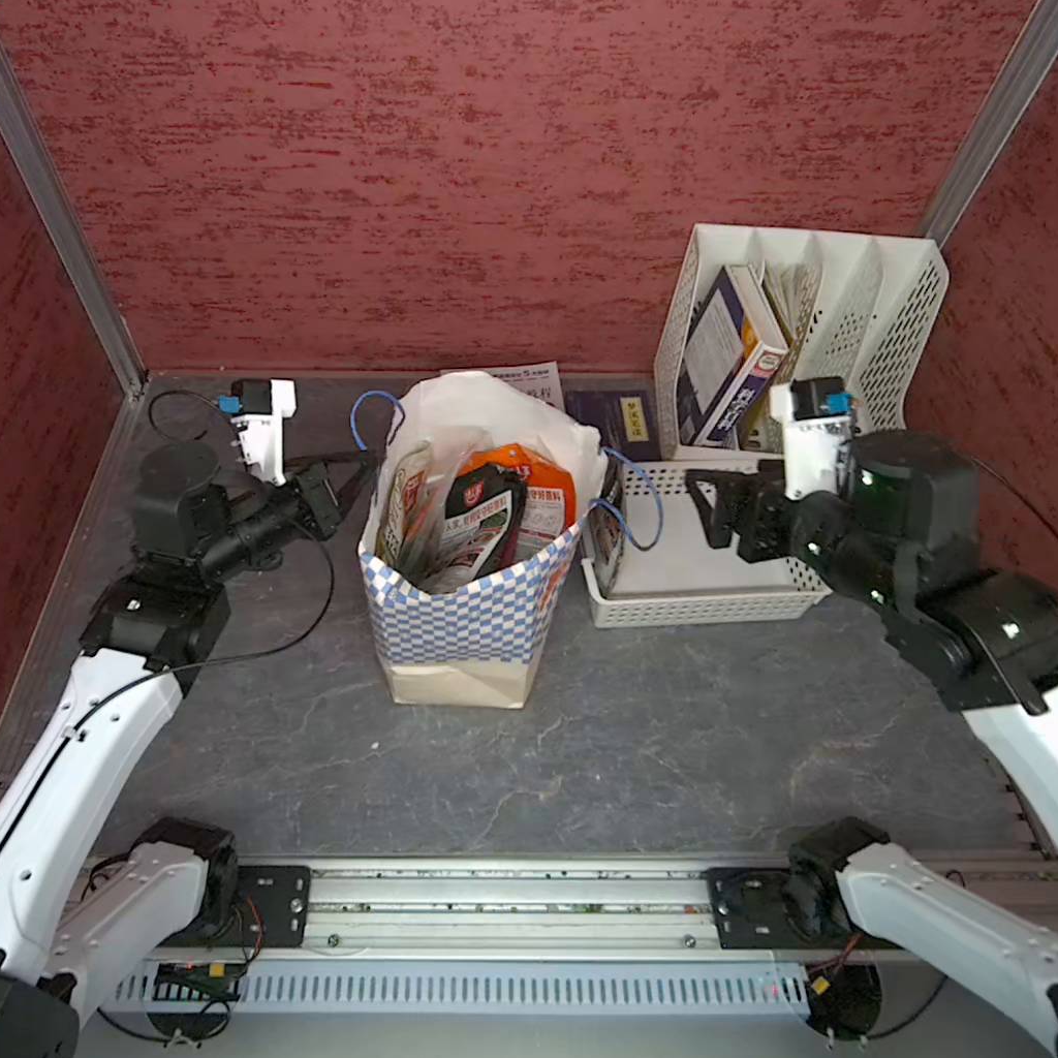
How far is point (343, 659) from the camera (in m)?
0.925
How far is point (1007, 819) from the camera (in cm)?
82.9
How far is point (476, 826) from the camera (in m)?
0.808
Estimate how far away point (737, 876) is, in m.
0.767
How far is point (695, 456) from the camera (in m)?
1.069
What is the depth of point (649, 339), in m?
1.212
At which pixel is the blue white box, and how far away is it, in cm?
(736, 344), 98.6 cm
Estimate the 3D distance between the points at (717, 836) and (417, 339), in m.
0.800
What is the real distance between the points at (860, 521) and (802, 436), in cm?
10.3
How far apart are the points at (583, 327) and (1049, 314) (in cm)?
58.8
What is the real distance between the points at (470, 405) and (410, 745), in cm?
39.9
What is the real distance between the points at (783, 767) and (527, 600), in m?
0.392
